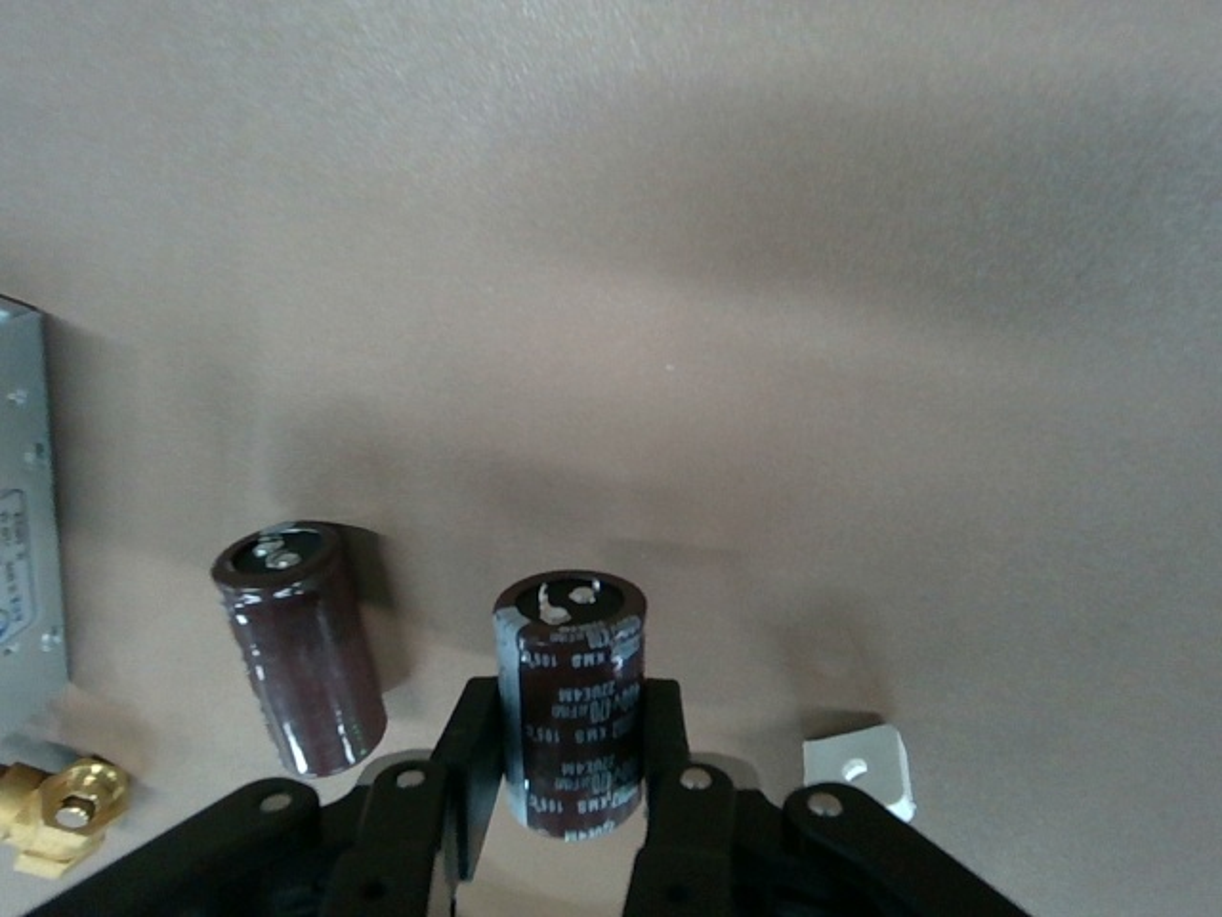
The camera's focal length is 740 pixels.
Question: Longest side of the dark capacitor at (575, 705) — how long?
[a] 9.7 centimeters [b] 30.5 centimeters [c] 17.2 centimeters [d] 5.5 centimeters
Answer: d

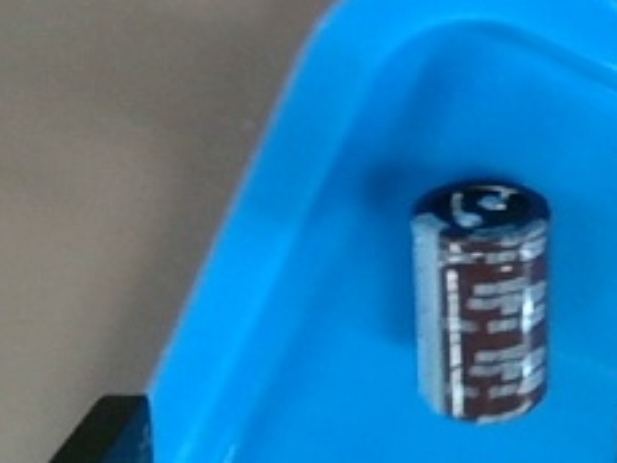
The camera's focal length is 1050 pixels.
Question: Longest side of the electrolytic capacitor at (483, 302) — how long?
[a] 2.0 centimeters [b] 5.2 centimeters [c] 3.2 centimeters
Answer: b

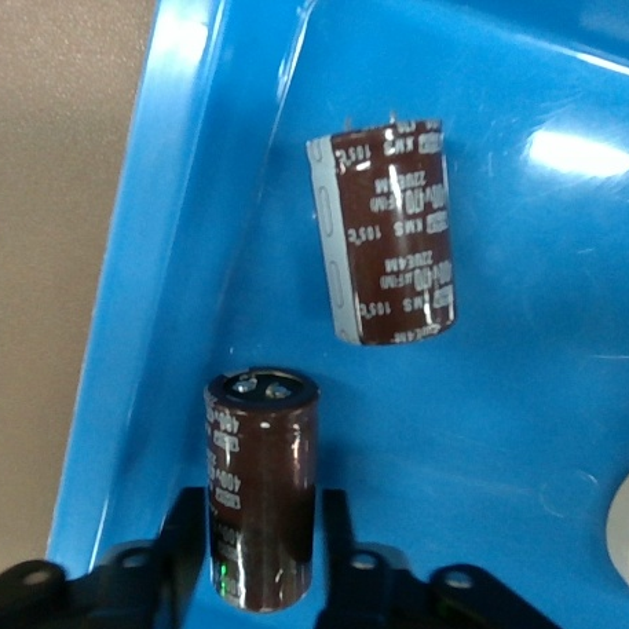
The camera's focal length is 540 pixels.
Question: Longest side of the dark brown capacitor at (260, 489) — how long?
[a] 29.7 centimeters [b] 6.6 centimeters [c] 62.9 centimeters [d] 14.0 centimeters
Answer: b

